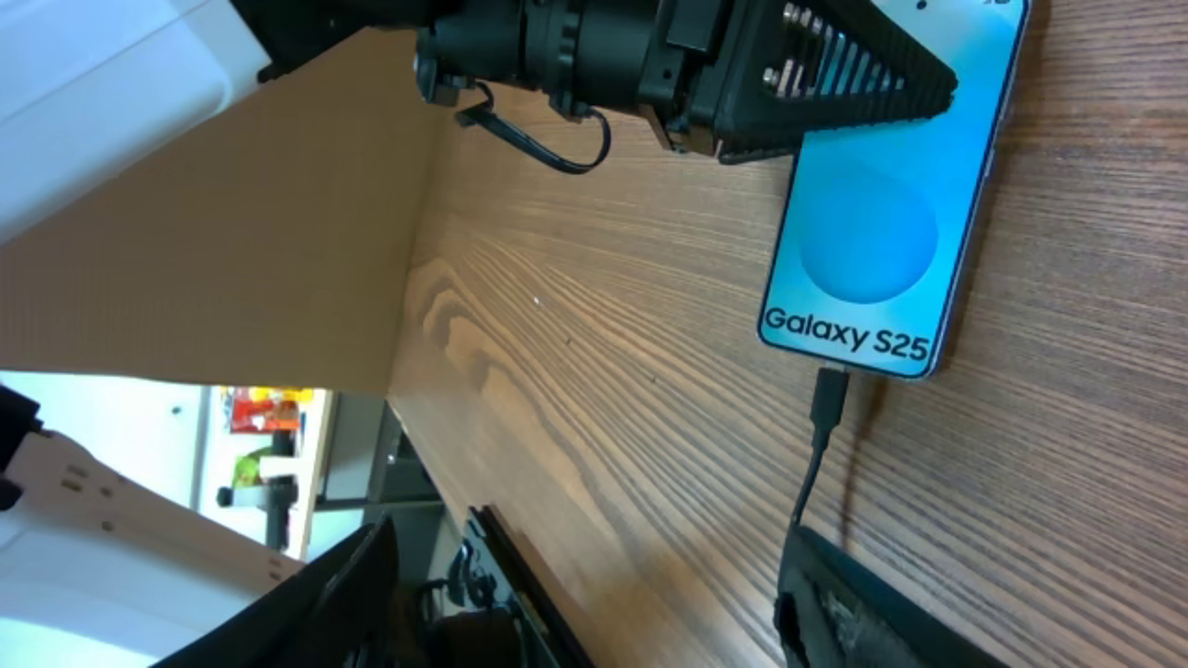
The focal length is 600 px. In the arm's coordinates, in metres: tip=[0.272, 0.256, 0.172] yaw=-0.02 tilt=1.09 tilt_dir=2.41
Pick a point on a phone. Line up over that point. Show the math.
Phone: pixel (884, 192)
Where the gripper would land: (1048, 500)
Error right in the picture ≈ -0.032 m
Error up in the picture ≈ 0.113 m
Picture right, in the arm's axes = (cos(yaw), sin(yaw)) = (cos(-0.02), sin(-0.02)) = (1.000, -0.020)
Picture up, in the arm's axes = (-sin(yaw), cos(yaw)) = (0.020, 1.000)
Move = error right × picture right + error up × picture up = -0.032 × (1.000, -0.020) + 0.113 × (0.020, 1.000) = (-0.030, 0.114) m
Goal = tip + move = (0.272, 0.256) + (-0.030, 0.114) = (0.242, 0.370) m
Distance to move = √((-0.030)² + 0.114²) = 0.118 m
Lined up already (within 0.02 m)? 0.118 ≥ 0.02, so no
